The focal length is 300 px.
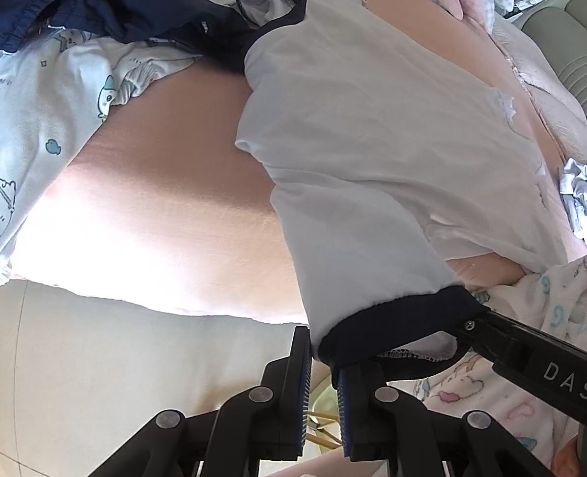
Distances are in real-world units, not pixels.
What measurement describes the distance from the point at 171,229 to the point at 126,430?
1.594 ft

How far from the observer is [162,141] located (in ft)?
0.46

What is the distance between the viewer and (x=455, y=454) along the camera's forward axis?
5.5 cm

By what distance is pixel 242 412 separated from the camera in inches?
2.64

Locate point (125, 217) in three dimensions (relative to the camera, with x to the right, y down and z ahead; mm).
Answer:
(-90, -12, 144)

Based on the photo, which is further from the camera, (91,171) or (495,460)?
(91,171)

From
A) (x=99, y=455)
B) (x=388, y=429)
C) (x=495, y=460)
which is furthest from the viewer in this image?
(x=99, y=455)

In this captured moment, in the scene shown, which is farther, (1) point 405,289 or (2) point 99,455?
(2) point 99,455

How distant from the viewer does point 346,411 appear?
0.07m

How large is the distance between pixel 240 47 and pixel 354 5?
0.20 m

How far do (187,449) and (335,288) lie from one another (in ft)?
0.27

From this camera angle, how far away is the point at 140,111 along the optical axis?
0.14m

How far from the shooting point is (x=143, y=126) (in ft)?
0.45

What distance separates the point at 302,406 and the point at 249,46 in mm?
188

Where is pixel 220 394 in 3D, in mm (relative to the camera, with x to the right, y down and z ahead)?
(-144, 290, 507)

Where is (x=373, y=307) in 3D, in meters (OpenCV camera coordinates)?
(0.031, 0.027, 0.114)

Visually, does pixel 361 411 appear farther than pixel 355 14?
No

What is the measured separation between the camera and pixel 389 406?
68mm

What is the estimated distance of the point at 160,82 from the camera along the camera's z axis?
148 mm

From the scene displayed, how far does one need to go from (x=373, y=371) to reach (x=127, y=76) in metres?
0.17

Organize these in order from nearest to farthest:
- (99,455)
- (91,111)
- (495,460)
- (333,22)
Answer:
1. (495,460)
2. (91,111)
3. (333,22)
4. (99,455)

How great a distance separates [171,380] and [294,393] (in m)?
0.51

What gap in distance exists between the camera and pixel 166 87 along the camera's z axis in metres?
0.15
